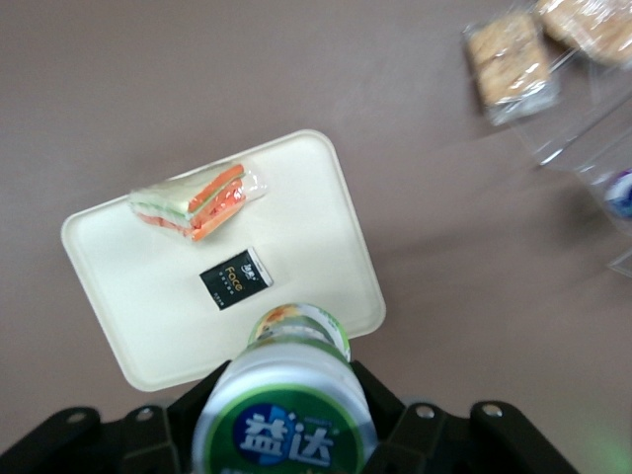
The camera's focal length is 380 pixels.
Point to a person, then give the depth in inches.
I can't spot any person.
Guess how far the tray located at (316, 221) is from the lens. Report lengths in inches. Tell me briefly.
Approximately 18.7 inches.
